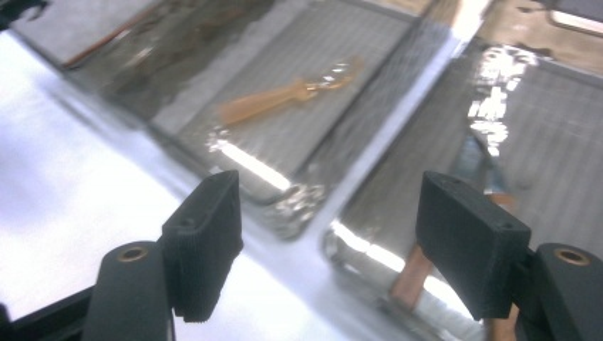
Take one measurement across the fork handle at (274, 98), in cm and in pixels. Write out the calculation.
True size ≈ 7.8 cm
Edge pixels: (219, 116), (306, 88)
Size in the image = sqrt((306 - 219)^2 + (116 - 88)^2) = 91 px
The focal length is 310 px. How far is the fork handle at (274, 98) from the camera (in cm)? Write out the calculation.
Depth = focal length * true size / size in the image = 310 * 7.8 / 91 = 26.6 cm
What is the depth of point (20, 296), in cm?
22.6
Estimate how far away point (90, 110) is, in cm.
30.9
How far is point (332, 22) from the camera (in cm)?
32.2
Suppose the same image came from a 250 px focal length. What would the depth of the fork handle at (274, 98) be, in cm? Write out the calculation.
Depth = focal length * true size / size in the image = 250 * 7.8 / 91 = 21.4 cm
